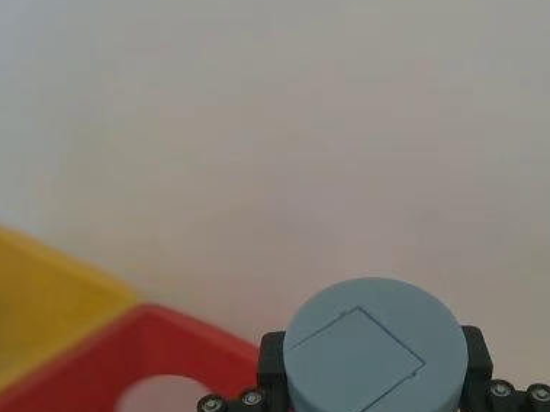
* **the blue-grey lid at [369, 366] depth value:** 5.8 inches.
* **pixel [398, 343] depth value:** 6.0 inches.
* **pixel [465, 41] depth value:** 12.7 inches.
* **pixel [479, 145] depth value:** 13.3 inches.
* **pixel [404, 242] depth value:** 15.3 inches.
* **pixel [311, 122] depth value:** 15.7 inches.
